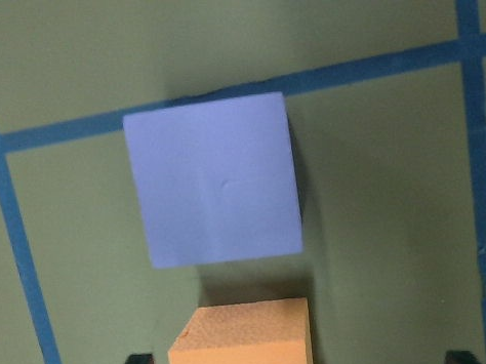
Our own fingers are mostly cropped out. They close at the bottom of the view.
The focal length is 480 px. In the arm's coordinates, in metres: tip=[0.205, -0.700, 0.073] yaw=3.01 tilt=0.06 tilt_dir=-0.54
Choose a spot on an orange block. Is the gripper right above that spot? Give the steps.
Orange block: pixel (241, 361)
Going straight down, the gripper lands at: (300, 286)
Error right in the picture: about -0.024 m
Error up in the picture: about -0.016 m
Picture right, in the arm's axes = (cos(yaw), sin(yaw)) = (cos(3.01), sin(3.01)) = (-0.991, 0.131)
Picture up, in the arm's axes = (-sin(yaw), cos(yaw)) = (-0.131, -0.991)
Move = error right * picture right + error up * picture up = -0.024 * (-0.991, 0.131) + (-0.016) * (-0.131, -0.991) = (0.026, 0.013) m
Target = tip + move = (0.205, -0.700) + (0.026, 0.013) = (0.231, -0.687) m
Distance to move = sqrt(0.026^2 + 0.013^2) = 0.029 m
Lined up (within 0.02 m)? 0.029 >= 0.02, so no
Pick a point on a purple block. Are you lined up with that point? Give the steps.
Purple block: pixel (211, 163)
Going straight down, the gripper lands at: (300, 286)
Error right in the picture: about -0.032 m
Error up in the picture: about 0.064 m
Picture right, in the arm's axes = (cos(yaw), sin(yaw)) = (cos(3.01), sin(3.01)) = (-0.991, 0.131)
Picture up, in the arm's axes = (-sin(yaw), cos(yaw)) = (-0.131, -0.991)
Move = error right * picture right + error up * picture up = -0.032 * (-0.991, 0.131) + 0.064 * (-0.131, -0.991) = (0.023, -0.068) m
Target = tip + move = (0.205, -0.700) + (0.023, -0.068) = (0.228, -0.768) m
Distance to move = sqrt(0.023^2 + (-0.068)^2) = 0.072 m
Lined up (within 0.02 m)? 0.072 >= 0.02, so no
